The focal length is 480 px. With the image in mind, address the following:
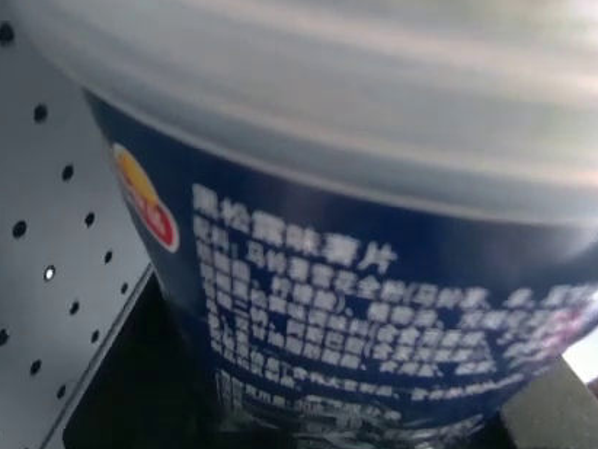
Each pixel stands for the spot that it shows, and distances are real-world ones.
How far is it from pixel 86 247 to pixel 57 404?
0.221 feet

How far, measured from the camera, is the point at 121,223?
206 millimetres

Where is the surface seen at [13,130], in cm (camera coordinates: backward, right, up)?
(-13.8, -8.4, 2.8)

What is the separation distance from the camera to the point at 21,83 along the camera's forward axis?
136 mm

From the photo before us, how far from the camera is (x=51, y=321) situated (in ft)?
0.582

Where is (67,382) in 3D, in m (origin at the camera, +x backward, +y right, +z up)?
(-0.196, -0.097, -0.066)

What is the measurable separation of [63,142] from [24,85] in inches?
1.05

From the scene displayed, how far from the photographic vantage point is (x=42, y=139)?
15.1 cm

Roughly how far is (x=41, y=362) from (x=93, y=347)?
0.033 metres

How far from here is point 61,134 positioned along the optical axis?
0.519 feet

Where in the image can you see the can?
[393,298]

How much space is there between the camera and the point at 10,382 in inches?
6.42

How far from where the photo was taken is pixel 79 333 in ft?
0.643

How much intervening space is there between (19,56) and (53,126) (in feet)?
0.086

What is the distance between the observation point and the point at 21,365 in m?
0.166
